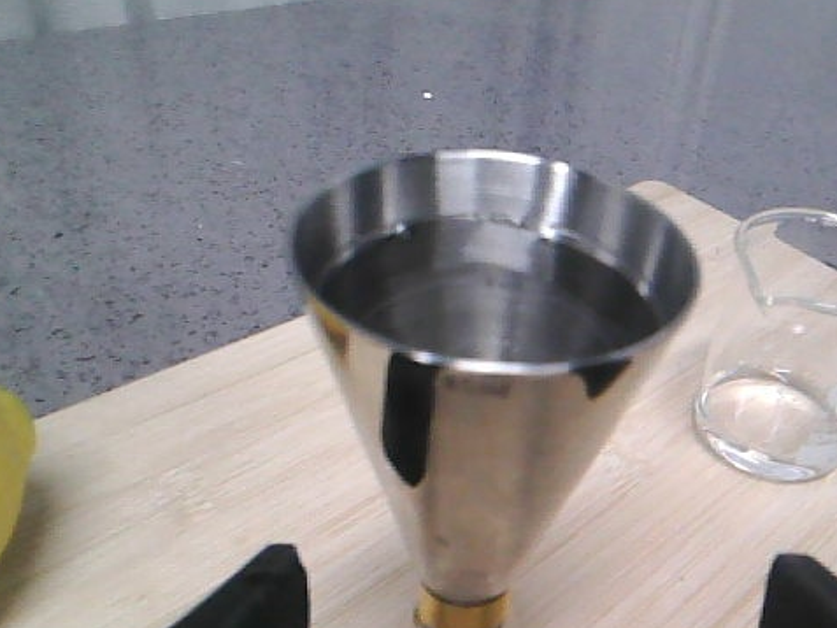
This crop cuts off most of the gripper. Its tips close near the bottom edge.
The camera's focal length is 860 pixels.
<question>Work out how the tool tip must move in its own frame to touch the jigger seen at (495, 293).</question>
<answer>Left by 0.5 centimeters, up by 4.2 centimeters, forward by 0.6 centimeters</answer>
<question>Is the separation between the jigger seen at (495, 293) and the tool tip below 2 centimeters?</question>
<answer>No</answer>
